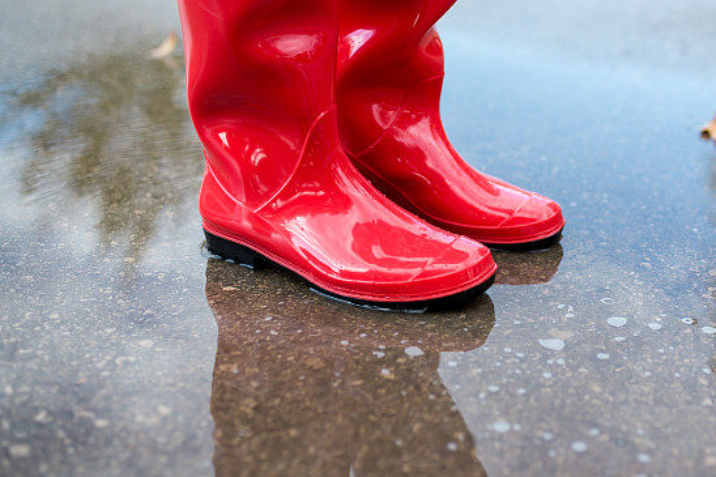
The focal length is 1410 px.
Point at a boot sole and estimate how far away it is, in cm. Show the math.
Pixel: (392, 306)
Endpoints: (207, 246), (478, 296)
Apparent span = sqrt((478 - 207)**2 + (296 - 246)**2) = 276 px
Physical span ~ 23.7 cm
Depth = focal length * physical span / apparent span = 1410 * 23.7 / 276 = 121.1 cm
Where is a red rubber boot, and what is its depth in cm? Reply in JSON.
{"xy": [288, 94], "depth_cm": 114.2}
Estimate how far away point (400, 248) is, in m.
1.15
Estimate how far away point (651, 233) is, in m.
1.34
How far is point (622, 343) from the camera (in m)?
1.13
